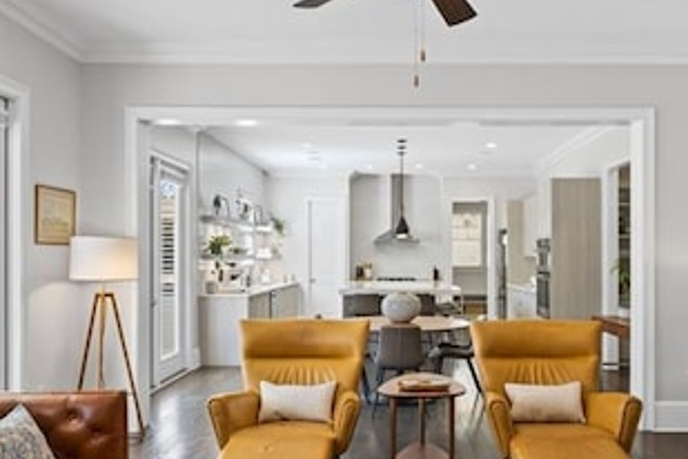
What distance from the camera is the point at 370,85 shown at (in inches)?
204

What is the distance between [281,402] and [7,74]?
2693mm

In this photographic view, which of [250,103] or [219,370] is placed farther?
[219,370]

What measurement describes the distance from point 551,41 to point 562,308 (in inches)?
157

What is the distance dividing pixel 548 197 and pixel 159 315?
484cm

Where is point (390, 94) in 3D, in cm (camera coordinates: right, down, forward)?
(38, -103, 515)

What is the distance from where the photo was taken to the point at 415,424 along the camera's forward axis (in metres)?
5.29

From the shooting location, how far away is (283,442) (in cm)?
333

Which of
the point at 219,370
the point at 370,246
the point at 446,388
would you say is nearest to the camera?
the point at 446,388

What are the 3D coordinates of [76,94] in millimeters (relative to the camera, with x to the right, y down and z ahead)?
(-2004, -1018, 5355)

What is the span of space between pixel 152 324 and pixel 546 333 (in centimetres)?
417

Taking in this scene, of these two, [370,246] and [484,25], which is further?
[370,246]

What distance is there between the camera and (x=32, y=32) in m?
4.70

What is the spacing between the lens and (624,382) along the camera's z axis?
668 centimetres

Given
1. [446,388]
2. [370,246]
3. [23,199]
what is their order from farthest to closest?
[370,246], [23,199], [446,388]

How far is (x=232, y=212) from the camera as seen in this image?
925 cm

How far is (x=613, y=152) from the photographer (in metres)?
7.23

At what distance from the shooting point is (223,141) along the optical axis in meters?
8.54

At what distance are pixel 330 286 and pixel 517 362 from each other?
24.7ft

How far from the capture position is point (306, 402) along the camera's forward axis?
12.2 ft

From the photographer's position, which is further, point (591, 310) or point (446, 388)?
point (591, 310)

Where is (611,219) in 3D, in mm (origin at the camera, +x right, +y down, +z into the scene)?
(3108, -113, 7471)

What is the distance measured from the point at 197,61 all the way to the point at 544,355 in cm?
338
